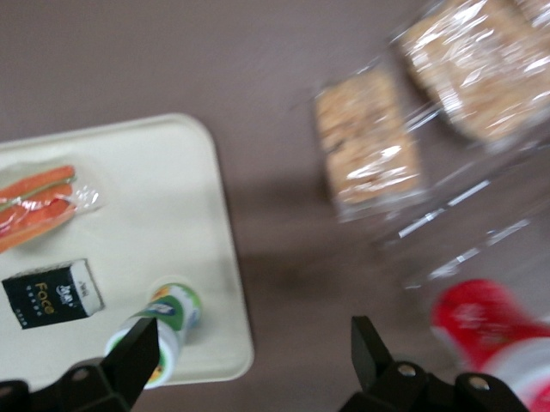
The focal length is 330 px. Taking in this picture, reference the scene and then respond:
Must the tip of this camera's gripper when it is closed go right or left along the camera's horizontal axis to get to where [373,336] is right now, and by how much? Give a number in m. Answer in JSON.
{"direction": "right", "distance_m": 0.044}

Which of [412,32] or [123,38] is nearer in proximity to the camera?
[412,32]

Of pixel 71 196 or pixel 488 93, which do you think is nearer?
pixel 488 93

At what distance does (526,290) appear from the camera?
310 millimetres

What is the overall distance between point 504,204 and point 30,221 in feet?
1.36

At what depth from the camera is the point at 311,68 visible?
280 mm

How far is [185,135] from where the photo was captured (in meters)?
0.30

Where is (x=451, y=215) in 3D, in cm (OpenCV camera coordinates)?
(15.7, 0.9, 29.9)

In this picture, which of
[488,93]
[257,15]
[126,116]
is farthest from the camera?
[126,116]

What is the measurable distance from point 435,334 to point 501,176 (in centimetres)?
16.3

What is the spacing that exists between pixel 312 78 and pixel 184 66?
11.2 centimetres

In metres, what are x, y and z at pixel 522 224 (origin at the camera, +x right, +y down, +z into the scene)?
(0.221, 0.016, 0.297)

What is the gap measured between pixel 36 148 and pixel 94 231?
9.2 cm

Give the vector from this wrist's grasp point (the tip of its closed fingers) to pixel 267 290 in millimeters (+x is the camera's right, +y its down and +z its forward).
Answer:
(-1, 30, 173)

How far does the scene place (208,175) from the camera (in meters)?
0.30

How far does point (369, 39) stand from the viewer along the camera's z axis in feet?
0.89

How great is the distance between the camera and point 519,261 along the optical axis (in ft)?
1.00

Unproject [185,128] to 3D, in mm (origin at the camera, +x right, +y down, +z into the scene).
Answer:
(-84, -70, 296)

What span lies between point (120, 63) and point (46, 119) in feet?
0.30

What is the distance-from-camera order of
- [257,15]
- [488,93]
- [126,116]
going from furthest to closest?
[126,116] → [257,15] → [488,93]

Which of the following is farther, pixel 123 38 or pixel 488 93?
pixel 123 38

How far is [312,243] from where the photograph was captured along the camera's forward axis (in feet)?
1.03

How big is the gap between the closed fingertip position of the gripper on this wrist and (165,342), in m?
0.14

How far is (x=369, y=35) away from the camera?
0.27 meters

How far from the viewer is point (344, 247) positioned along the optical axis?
31.3 cm

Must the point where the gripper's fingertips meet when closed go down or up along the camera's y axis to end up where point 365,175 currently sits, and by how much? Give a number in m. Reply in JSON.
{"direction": "up", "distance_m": 0.076}

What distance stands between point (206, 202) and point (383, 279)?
0.602 ft
